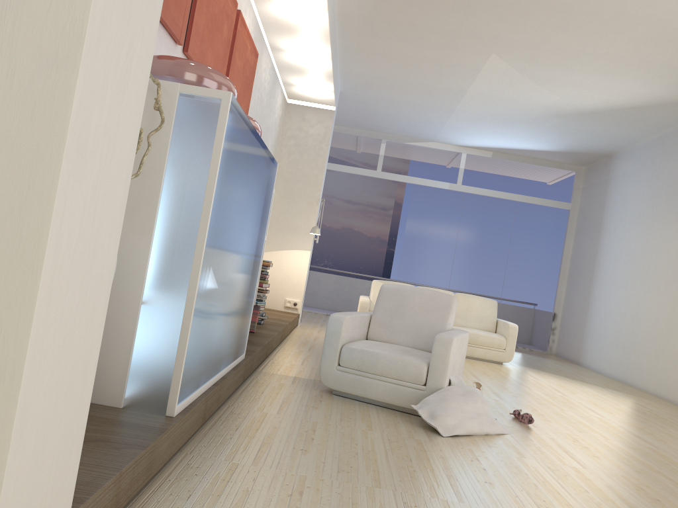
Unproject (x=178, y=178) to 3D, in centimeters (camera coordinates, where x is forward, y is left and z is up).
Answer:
(249, 68, 32)

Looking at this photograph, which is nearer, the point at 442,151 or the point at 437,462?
the point at 437,462

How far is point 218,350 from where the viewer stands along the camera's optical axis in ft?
10.4

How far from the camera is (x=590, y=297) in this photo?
982 cm

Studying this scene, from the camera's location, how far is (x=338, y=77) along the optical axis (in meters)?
8.04

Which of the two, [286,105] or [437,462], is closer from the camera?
[437,462]

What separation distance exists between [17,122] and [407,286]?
3.84m

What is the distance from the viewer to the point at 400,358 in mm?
4039

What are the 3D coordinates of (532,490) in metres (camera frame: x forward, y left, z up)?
(2.82, -0.93, -1.14)

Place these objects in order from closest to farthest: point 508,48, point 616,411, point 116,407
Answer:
1. point 116,407
2. point 616,411
3. point 508,48

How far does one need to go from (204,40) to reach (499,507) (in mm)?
3437

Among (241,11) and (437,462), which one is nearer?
(437,462)

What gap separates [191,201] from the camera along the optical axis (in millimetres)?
2489

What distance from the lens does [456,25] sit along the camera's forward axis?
19.9ft

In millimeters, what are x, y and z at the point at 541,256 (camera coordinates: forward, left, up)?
(11072, -3814, -56)

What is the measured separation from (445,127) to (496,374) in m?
4.76

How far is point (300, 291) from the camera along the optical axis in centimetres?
852

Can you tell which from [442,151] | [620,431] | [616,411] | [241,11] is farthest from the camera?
[442,151]

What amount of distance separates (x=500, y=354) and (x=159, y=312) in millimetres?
6247

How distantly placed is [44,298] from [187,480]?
132 cm

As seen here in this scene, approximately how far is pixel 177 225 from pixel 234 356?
143 centimetres

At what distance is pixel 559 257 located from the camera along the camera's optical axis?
11060 millimetres

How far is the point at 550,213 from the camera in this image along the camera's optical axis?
11.1 metres
